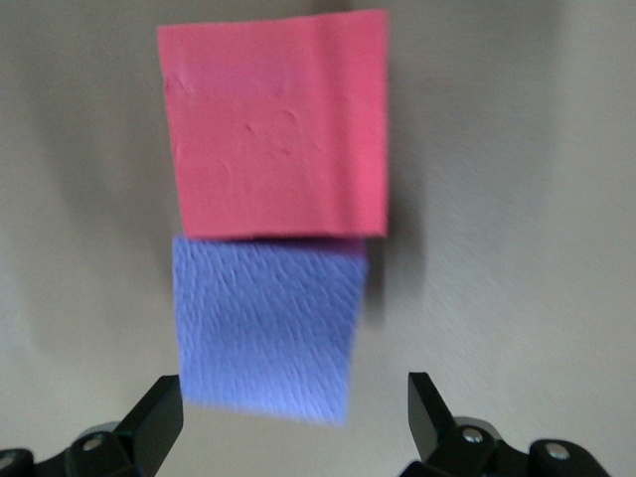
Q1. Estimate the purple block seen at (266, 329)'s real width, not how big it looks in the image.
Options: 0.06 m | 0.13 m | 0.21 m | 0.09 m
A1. 0.06 m

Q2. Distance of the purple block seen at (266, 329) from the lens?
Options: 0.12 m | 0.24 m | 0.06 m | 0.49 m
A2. 0.12 m

